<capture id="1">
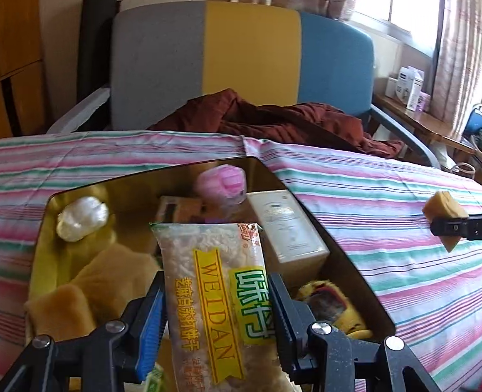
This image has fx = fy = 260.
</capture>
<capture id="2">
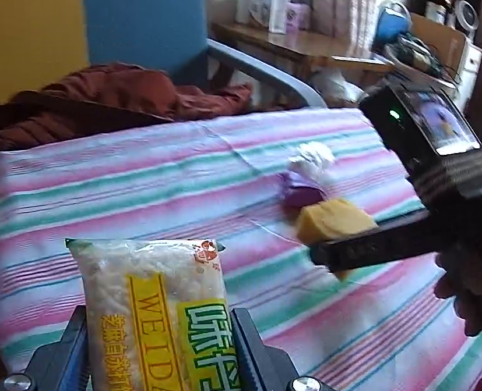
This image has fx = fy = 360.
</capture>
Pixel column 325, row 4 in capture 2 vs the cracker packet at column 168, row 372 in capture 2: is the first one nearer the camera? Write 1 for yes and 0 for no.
0
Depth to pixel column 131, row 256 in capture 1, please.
Around 21.4 centimeters
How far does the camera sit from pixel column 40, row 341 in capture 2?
Around 20.3 centimeters
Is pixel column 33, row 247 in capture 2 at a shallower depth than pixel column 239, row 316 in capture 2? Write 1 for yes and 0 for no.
0
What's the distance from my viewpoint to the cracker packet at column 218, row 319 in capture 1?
Around 9.2 centimeters
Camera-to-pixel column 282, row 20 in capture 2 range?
Around 125.8 centimeters
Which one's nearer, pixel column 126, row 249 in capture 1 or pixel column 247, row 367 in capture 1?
Pixel column 247, row 367 in capture 1
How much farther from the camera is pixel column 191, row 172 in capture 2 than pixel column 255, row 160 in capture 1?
7.9 centimeters
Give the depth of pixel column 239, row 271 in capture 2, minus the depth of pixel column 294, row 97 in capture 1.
-66.9 centimeters
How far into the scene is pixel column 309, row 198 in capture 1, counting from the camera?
Around 37.4 centimeters
